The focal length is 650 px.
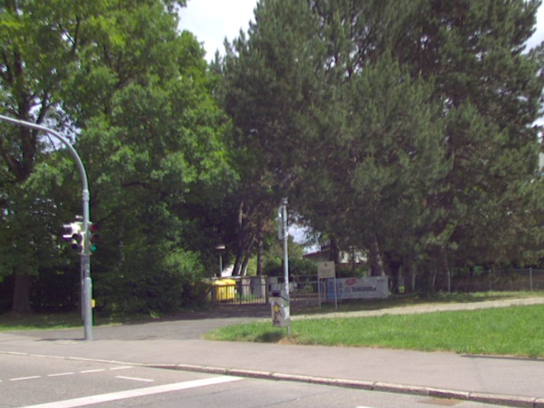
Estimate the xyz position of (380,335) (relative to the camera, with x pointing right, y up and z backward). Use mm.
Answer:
(2506, -2929, -14758)

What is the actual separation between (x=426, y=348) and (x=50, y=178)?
54.1ft

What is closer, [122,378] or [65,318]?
[122,378]

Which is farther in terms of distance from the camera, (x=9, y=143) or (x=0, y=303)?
(x=9, y=143)

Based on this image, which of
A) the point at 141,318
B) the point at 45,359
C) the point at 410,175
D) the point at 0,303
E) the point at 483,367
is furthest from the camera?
the point at 0,303

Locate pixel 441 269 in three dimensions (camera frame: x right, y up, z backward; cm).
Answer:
(854, -322, -3268)

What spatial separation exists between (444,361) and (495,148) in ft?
56.3

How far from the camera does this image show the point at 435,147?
79.3ft

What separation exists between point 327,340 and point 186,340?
4.75 meters

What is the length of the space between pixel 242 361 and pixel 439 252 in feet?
63.0

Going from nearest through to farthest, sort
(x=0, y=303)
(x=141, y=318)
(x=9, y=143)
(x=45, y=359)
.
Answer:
(x=45, y=359), (x=141, y=318), (x=0, y=303), (x=9, y=143)

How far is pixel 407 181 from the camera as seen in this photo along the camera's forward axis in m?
24.8

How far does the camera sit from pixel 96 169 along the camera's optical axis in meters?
24.2

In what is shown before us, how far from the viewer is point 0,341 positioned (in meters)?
20.0

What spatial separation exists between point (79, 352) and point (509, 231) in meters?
20.4

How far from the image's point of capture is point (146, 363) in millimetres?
13222

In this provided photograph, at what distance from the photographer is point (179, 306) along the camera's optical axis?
1188 inches

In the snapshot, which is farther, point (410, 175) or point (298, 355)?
point (410, 175)

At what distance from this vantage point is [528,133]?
2706 cm

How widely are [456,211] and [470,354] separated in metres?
14.8

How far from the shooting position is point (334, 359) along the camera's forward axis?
12.3 metres

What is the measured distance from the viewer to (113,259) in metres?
34.3

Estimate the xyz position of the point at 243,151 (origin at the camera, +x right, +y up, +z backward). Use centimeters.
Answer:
(-108, 192, -2525)
